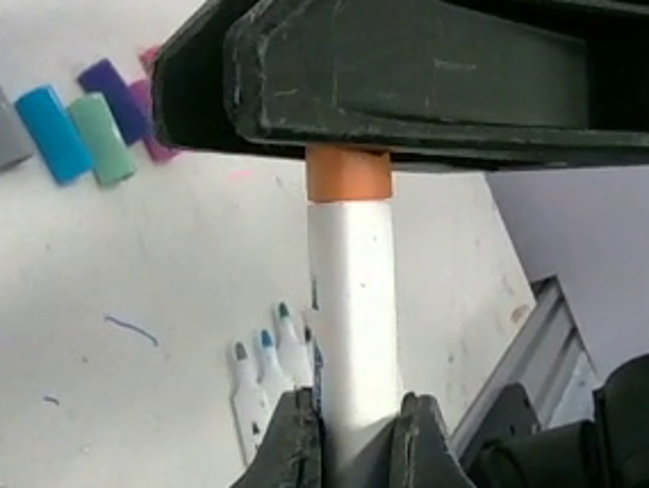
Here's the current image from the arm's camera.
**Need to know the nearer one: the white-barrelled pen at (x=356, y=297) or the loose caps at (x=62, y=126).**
The white-barrelled pen

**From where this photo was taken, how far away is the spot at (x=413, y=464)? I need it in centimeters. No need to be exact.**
Roughly 11 cm

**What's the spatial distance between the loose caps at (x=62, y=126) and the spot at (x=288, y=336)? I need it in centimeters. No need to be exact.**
Roughly 13 cm

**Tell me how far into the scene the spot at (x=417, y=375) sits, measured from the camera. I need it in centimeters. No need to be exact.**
Roughly 48 cm

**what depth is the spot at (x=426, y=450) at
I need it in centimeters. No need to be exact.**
Roughly 11 cm

